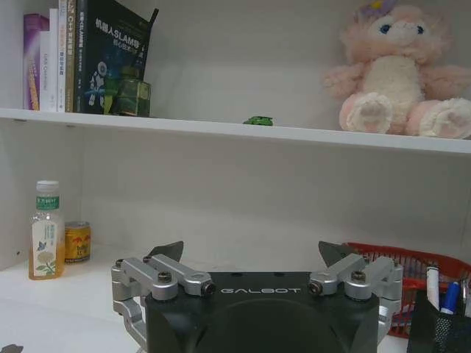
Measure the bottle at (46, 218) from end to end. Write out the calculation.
Actual size ≈ 20.4 cm
Edges: (46, 181), (46, 279)
Size in the image = 279 − 181 = 98 px
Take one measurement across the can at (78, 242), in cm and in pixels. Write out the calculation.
Actual size ≈ 9.5 cm
Edges: (78, 221), (78, 262)
Size in the image = 262 − 221 = 41 px
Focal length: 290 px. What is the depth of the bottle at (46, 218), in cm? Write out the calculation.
Distance from the camera = focal length × actual size / size in the image = 290 × 20.4 / 98 = 60.4 cm
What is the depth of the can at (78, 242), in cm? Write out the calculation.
Distance from the camera = focal length × actual size / size in the image = 290 × 9.5 / 41 = 67.2 cm
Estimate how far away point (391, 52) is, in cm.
50.8
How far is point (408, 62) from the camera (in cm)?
50.4
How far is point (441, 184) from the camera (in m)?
0.619
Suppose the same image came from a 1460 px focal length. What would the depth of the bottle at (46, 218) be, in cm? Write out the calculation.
Distance from the camera = focal length × actual size / size in the image = 1460 × 20.4 / 98 = 303.9 cm
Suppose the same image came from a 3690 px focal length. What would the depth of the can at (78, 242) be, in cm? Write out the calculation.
Distance from the camera = focal length × actual size / size in the image = 3690 × 9.5 / 41 = 855.0 cm
